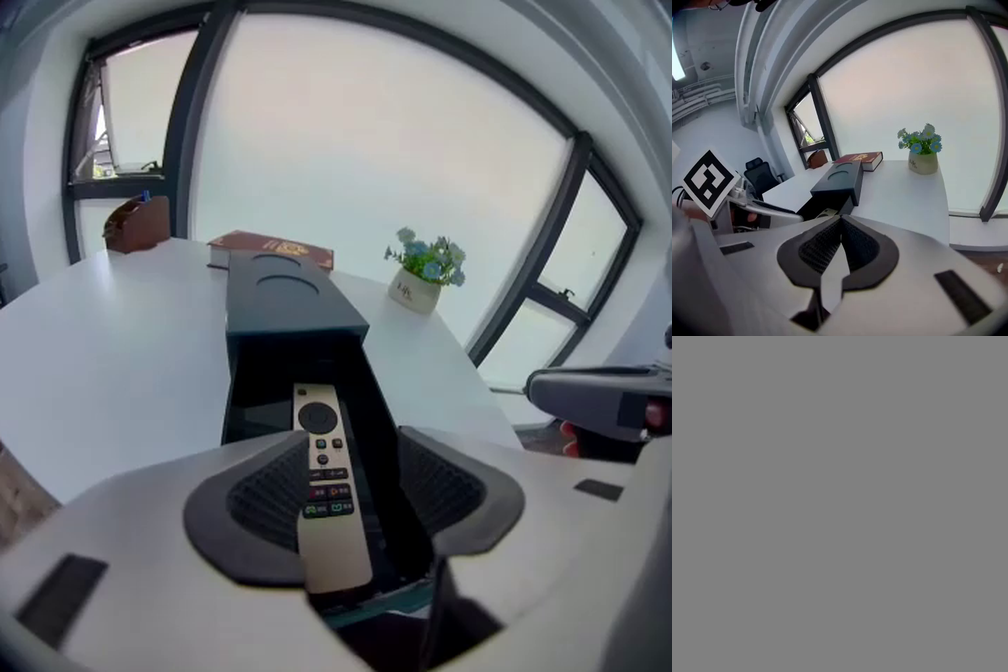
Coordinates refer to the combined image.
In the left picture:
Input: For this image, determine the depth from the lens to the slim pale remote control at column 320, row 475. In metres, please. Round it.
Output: 0.13 metres
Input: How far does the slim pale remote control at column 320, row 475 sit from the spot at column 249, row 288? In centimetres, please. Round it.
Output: 21 centimetres
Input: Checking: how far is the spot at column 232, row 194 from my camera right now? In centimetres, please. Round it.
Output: 73 centimetres
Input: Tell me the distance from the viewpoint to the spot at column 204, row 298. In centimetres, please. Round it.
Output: 32 centimetres
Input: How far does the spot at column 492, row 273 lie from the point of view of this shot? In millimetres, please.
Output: 885 millimetres
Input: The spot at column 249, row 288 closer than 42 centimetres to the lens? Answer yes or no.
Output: yes
